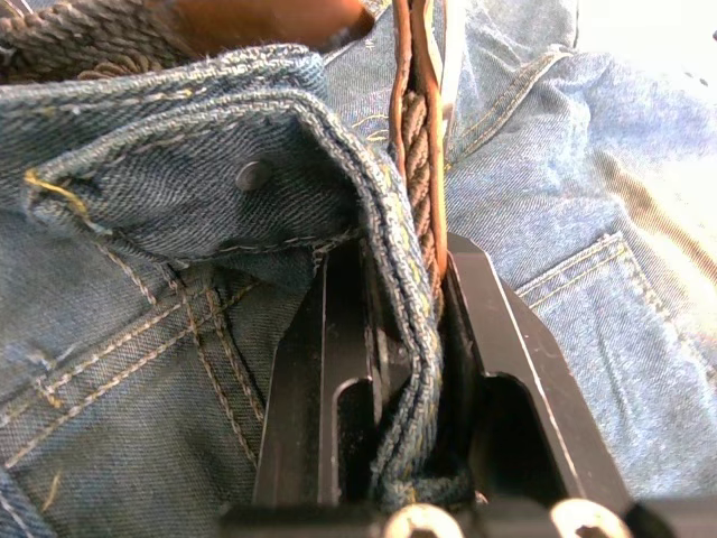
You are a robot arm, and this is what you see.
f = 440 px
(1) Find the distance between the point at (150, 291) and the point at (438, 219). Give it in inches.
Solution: About 3.0 in
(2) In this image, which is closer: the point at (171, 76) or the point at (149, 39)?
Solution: The point at (171, 76)
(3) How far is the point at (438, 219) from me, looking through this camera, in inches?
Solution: About 2.8 in
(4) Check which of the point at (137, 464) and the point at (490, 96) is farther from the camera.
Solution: The point at (490, 96)
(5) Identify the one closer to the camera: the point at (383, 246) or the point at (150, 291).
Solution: The point at (383, 246)
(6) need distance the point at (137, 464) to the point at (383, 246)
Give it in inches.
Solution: About 3.2 in
